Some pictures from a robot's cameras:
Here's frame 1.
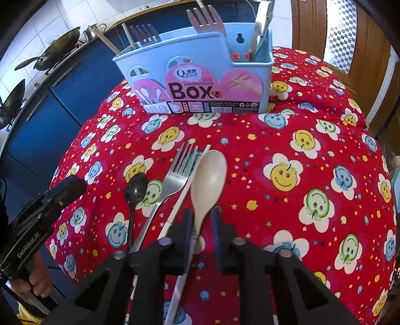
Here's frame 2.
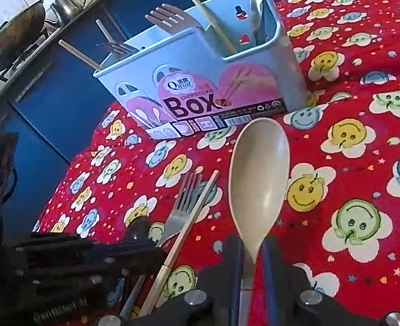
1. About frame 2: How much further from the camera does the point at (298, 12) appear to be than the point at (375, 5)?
~8.7 centimetres
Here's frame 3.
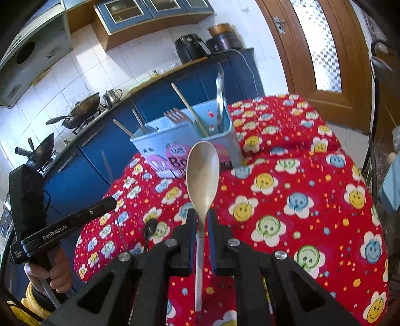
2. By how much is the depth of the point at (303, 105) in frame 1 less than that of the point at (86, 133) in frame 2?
64.0 centimetres
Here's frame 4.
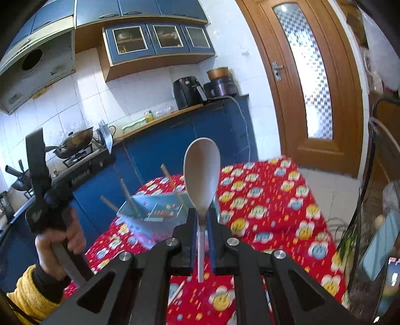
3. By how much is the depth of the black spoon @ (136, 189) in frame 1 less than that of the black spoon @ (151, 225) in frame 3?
8.4 centimetres
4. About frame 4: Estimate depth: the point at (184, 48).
~103.7 centimetres
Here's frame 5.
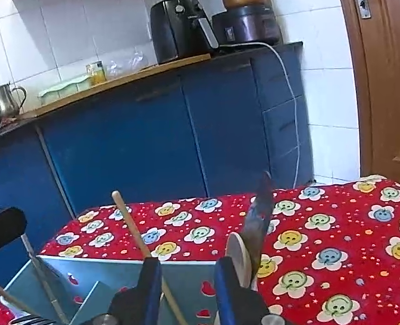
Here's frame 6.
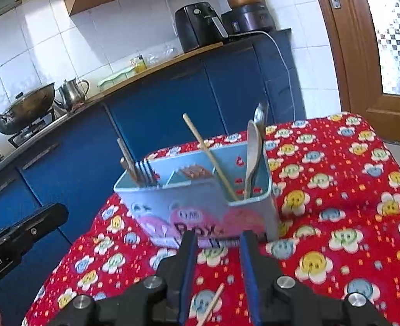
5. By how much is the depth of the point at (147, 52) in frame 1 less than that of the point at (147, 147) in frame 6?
78.8 centimetres
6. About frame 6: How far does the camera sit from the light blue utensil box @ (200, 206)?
~25.8 centimetres
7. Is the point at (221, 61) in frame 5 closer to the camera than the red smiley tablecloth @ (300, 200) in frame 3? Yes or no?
no
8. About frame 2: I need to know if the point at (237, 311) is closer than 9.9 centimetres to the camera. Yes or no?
yes
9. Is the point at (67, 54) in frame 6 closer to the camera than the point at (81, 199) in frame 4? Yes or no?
no
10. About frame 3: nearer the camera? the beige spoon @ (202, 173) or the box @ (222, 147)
the beige spoon
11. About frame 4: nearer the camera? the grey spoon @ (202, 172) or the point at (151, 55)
the grey spoon @ (202, 172)
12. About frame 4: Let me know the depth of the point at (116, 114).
~108.9 centimetres
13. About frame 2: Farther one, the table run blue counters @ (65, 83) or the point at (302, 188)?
the table run blue counters @ (65, 83)
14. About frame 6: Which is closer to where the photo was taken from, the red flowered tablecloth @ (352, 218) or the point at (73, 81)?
the red flowered tablecloth @ (352, 218)
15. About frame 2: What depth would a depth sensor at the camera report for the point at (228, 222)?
~19.5 centimetres
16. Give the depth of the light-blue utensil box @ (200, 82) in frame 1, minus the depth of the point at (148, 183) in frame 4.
-46.5 centimetres
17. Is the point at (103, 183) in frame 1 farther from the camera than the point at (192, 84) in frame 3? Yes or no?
no
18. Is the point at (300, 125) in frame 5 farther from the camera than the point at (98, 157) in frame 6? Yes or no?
yes
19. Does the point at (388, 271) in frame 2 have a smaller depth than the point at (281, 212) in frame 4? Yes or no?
yes
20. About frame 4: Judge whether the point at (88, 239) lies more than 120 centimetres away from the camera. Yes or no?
no
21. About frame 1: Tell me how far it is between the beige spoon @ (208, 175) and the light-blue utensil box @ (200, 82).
~10.4 centimetres
